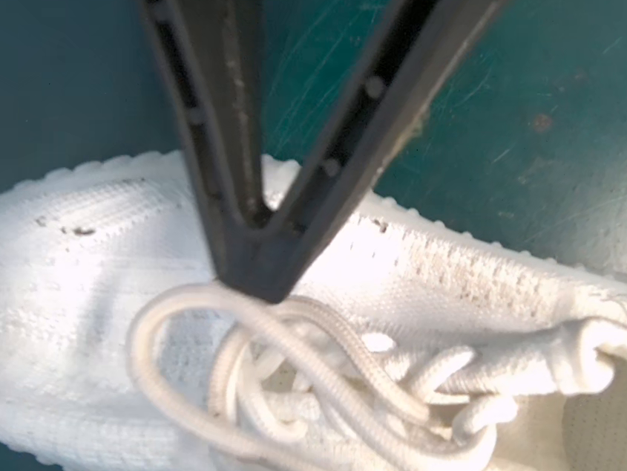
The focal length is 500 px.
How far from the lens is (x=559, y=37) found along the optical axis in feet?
0.537

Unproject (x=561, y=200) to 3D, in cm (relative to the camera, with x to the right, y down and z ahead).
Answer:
(8.4, -1.0, 15.8)

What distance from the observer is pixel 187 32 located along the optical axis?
0.265ft

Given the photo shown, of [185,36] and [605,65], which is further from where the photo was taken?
[605,65]

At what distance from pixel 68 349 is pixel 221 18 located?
9.0 centimetres

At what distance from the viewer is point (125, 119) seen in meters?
0.177

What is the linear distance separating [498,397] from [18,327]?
11.9 centimetres

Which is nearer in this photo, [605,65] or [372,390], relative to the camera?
[372,390]

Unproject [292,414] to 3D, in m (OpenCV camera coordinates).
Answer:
(-0.004, 0.040, 0.119)

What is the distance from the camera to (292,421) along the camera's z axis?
118 millimetres

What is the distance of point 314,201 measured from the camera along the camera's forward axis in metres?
0.088

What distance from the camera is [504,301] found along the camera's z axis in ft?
0.373

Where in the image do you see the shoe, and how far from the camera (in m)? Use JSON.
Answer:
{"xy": [54, 327], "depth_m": 0.137}

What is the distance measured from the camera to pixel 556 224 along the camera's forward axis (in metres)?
0.158

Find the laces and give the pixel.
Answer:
(303, 382)

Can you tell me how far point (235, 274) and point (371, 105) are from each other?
0.045m

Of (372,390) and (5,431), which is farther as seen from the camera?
(5,431)

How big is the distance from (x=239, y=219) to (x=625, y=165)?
13.6cm

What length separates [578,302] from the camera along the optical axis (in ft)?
0.361
